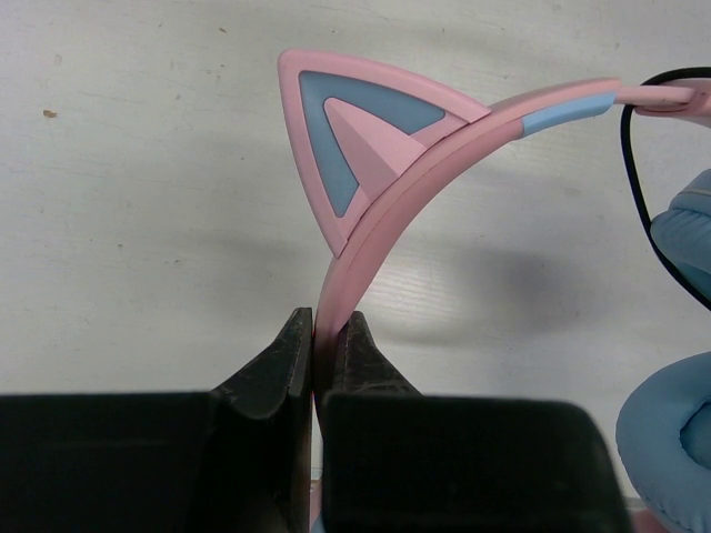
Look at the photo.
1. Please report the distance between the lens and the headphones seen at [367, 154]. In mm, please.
110 mm
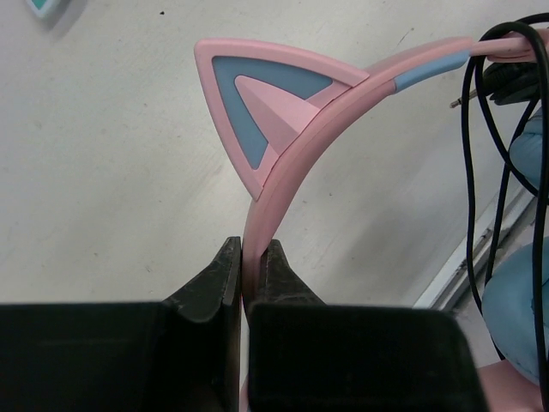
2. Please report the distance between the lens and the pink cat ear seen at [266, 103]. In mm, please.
103 mm
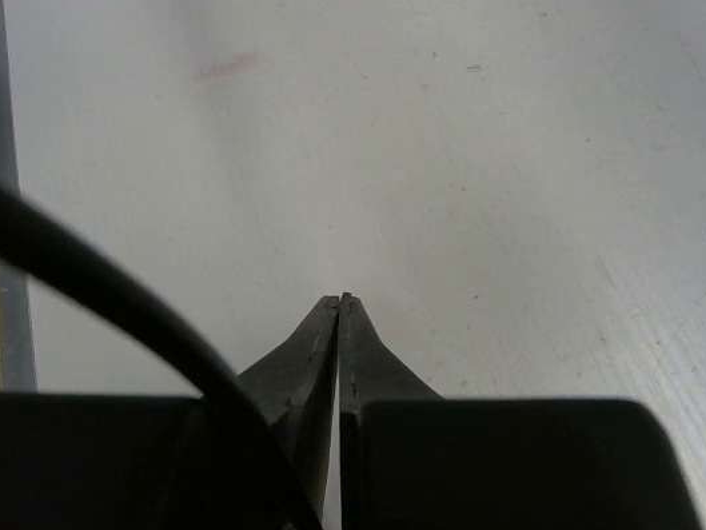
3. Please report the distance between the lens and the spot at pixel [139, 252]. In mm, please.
208 mm
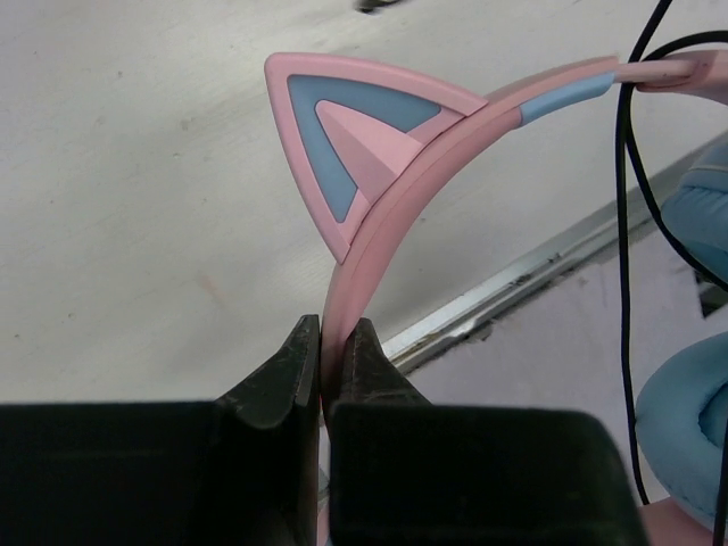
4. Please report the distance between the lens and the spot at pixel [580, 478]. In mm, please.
32 mm
